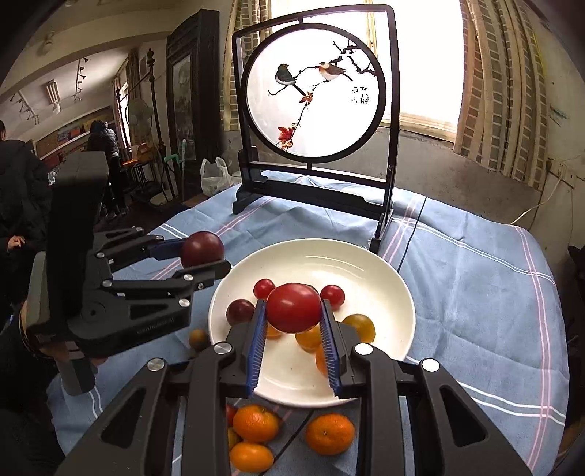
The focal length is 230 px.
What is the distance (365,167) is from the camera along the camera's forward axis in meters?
1.056

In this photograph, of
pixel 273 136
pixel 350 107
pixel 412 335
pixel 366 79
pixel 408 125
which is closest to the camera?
pixel 412 335

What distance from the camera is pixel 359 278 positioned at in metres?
0.319

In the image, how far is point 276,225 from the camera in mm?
464

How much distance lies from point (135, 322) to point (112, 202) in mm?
3691

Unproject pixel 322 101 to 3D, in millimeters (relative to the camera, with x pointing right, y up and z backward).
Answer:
(53, 274, -352)

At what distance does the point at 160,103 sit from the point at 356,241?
2.156 m

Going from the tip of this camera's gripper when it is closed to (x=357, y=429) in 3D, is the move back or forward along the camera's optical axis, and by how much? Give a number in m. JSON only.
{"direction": "forward", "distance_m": 0.034}

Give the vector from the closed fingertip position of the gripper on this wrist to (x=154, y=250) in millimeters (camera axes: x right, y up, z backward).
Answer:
(-126, 35, -44)

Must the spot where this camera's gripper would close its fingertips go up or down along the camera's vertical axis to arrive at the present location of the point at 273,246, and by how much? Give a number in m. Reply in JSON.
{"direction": "up", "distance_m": 0.040}

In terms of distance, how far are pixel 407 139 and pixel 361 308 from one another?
92.2cm

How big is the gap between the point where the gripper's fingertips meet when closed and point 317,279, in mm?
205

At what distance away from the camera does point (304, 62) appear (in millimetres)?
313

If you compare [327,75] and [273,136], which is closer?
[327,75]

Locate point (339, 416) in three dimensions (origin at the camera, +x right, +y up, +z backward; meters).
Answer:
(0.041, -0.149, -0.158)

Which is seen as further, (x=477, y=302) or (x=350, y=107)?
(x=350, y=107)

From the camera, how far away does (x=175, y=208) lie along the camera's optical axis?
6.254 feet

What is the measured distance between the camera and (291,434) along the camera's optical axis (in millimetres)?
167

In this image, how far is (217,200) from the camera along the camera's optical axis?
579mm

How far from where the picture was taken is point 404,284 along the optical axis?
270 mm

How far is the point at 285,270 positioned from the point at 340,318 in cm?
11.9

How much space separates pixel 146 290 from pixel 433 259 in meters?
0.424

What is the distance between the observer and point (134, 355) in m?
0.229

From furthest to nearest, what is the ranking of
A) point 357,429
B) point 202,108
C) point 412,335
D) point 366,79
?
1. point 202,108
2. point 366,79
3. point 412,335
4. point 357,429

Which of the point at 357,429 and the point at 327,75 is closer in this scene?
the point at 357,429

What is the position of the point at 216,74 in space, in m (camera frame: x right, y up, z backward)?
(-0.534, 1.213, -1.143)

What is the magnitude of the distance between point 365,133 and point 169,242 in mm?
358
